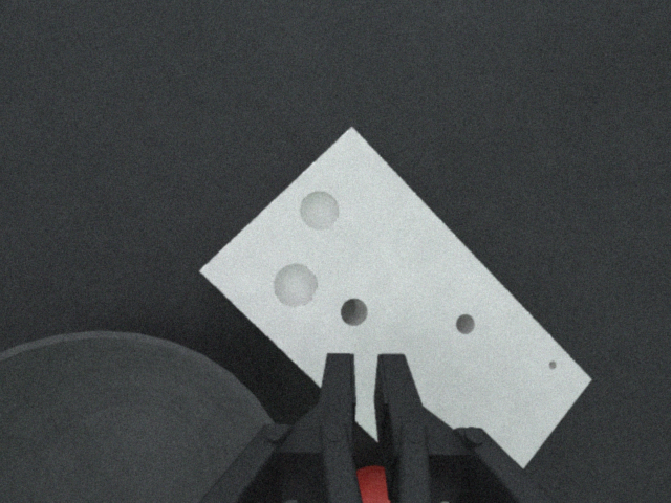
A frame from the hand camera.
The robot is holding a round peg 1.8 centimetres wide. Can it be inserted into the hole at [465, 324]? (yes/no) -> no
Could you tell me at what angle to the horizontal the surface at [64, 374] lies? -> about 43 deg
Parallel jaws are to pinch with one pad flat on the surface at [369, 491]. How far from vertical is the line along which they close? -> about 64 deg
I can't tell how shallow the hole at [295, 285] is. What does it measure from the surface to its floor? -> about 0.5 centimetres
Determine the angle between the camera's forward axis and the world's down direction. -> about 10 deg
